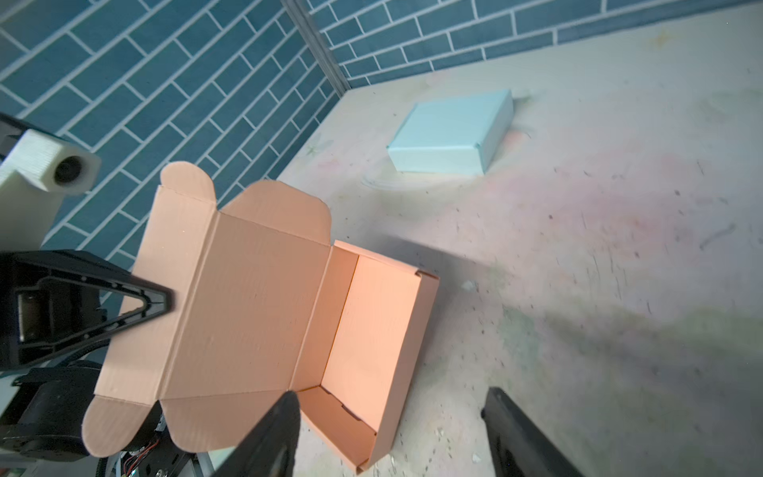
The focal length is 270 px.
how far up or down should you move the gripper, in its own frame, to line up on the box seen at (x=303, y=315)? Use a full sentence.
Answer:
The up/down move of the end effector in its own frame that lines it up with the box seen at (x=303, y=315) is 7.9 centimeters down.
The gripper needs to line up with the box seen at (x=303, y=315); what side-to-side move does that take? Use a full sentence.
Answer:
The lateral offset of the box seen at (x=303, y=315) from the gripper fingertips is 7.7 centimeters to the left.
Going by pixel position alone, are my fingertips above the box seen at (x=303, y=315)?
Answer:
No.
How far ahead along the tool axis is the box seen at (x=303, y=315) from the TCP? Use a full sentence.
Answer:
Moving straight along its axis, the tool tip reaches the level of the box seen at (x=303, y=315) after 14.0 centimeters.
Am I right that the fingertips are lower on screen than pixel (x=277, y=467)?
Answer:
No.
